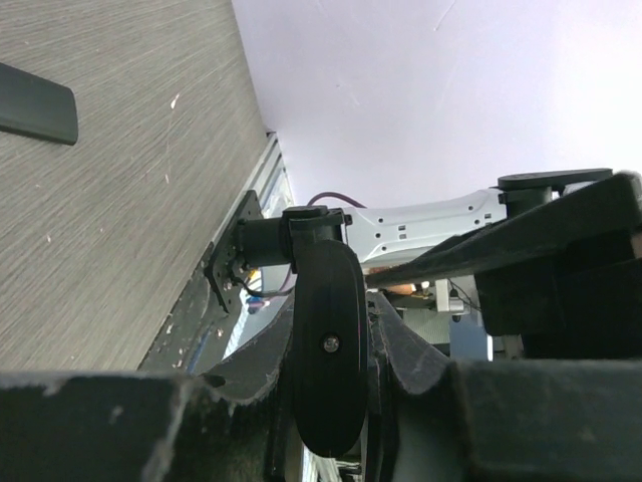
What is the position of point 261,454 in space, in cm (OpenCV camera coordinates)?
(-0.9, 3.4, 6.9)

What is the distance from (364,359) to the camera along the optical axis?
91 mm

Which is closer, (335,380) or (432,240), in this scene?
(335,380)

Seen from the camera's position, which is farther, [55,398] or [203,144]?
[203,144]

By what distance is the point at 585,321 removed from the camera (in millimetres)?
168

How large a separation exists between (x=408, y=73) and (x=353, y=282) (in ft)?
2.318

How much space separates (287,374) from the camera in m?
0.091

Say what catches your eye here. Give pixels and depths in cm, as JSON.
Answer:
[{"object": "remote end-on", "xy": [327, 331], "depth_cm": 9.2}]

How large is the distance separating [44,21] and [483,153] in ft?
2.262

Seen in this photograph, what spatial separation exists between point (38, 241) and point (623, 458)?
313mm

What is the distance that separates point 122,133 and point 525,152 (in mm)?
686

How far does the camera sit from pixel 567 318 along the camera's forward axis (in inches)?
6.74

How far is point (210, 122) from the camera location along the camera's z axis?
0.539m

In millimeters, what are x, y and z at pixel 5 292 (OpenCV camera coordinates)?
(-174, 29, 249)

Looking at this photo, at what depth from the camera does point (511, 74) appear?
0.708 meters

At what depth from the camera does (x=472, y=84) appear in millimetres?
723

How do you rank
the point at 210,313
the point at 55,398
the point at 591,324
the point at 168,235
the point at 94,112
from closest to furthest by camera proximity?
1. the point at 55,398
2. the point at 591,324
3. the point at 94,112
4. the point at 168,235
5. the point at 210,313

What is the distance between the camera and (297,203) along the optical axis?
0.891 m
